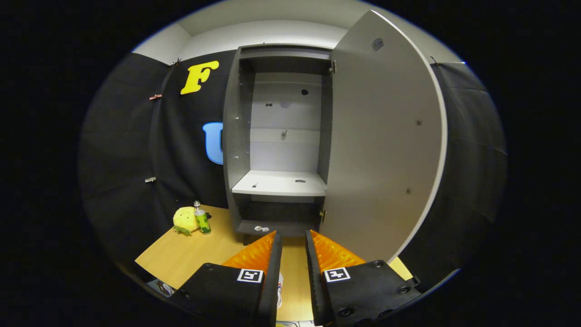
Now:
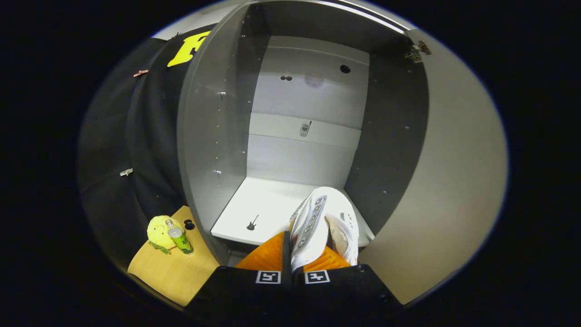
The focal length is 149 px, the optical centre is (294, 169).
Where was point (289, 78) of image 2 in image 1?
[270, 104]
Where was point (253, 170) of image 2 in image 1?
[254, 165]
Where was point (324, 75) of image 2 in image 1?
[292, 98]
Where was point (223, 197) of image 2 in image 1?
[237, 174]
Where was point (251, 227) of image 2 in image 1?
[254, 186]
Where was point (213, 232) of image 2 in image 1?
[232, 188]
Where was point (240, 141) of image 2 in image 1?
[245, 144]
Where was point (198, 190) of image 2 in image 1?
[228, 162]
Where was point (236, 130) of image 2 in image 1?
[243, 138]
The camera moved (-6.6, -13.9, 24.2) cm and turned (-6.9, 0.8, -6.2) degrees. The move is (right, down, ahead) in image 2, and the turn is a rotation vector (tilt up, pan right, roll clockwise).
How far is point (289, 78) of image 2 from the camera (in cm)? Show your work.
In image 1: (270, 104)
Lens distortion: too large to triangulate
Depth by eye ~ 36.4 cm
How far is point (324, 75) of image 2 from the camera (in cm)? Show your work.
In image 1: (292, 98)
Lens distortion: too large to triangulate
Depth by eye ~ 35.8 cm
